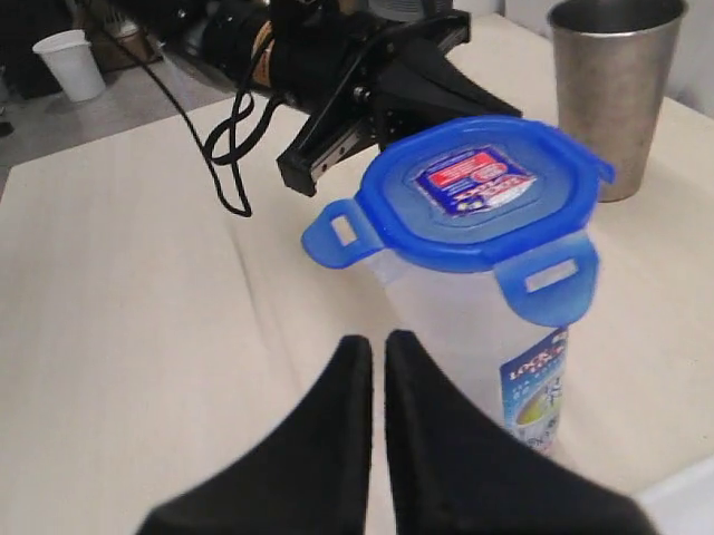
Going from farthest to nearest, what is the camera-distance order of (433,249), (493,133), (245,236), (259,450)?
(245,236) > (493,133) > (433,249) > (259,450)

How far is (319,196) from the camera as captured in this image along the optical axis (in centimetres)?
54.0

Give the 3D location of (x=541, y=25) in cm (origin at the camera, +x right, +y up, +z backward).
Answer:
(25.5, 30.1, -76.0)

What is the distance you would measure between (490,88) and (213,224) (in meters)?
0.369

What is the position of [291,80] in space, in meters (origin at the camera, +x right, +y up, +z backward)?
(-0.037, 0.094, -0.316)

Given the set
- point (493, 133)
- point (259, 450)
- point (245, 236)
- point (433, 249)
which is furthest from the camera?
point (245, 236)

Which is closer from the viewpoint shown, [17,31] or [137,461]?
[137,461]

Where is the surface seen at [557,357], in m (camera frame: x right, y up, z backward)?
(0.084, -0.047, -0.231)

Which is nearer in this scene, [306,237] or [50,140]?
[306,237]

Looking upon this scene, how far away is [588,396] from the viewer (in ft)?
1.090

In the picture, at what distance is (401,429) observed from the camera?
8.7 centimetres

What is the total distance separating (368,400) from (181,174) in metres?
0.559

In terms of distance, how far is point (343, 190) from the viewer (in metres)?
0.541

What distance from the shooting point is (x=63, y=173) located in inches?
25.72

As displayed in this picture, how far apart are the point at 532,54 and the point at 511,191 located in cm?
60.6

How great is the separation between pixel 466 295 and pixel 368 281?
24.9cm

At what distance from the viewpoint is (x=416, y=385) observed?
91 millimetres

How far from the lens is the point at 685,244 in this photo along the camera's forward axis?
41.9cm

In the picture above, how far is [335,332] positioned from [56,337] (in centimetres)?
22.6

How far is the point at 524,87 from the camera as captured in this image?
65.5cm

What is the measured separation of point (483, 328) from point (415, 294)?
0.027 meters

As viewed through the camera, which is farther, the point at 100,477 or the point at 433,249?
the point at 100,477

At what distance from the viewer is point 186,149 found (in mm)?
654
